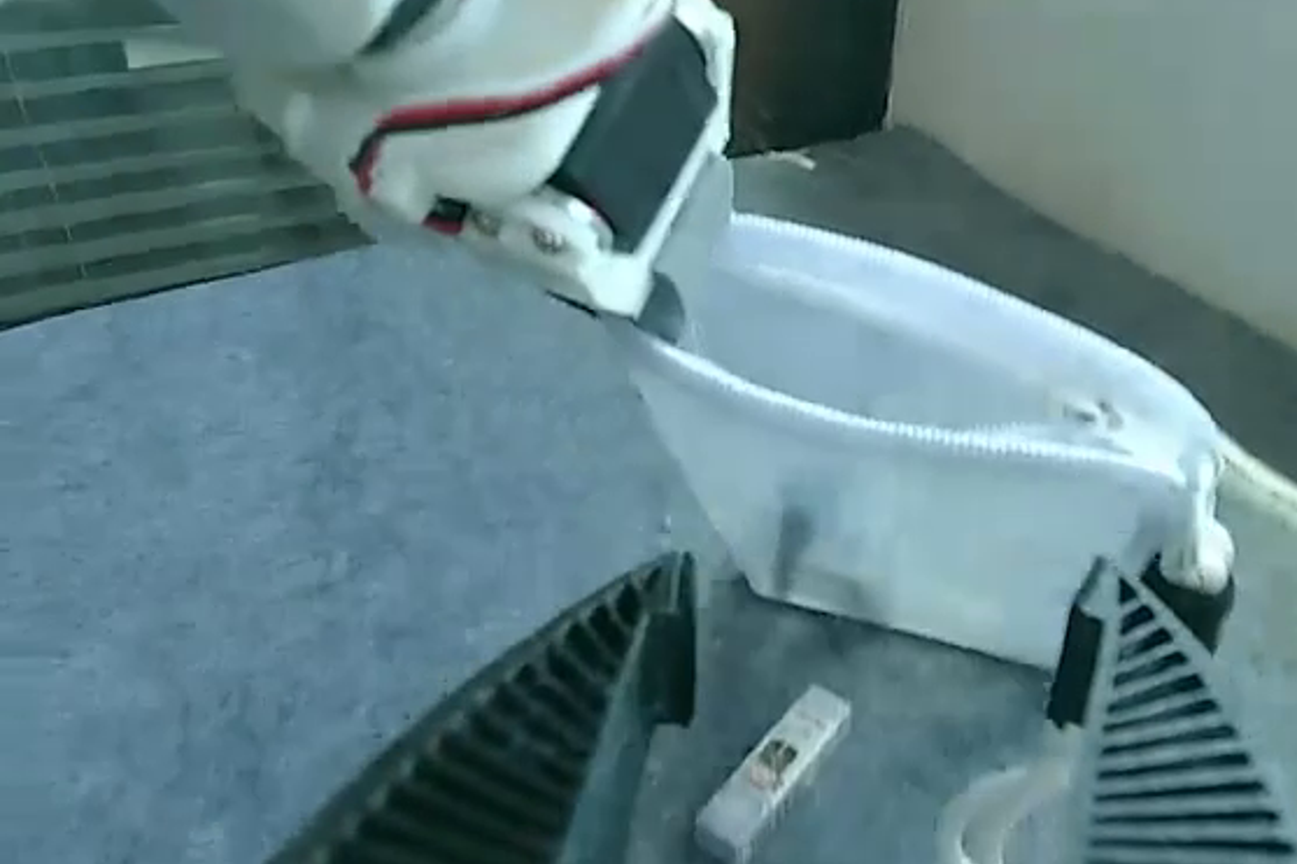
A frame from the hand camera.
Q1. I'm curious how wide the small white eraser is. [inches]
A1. 0.7in.

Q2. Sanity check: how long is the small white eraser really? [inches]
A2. 2.4in.

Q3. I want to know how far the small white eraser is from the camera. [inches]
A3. 12.0in.

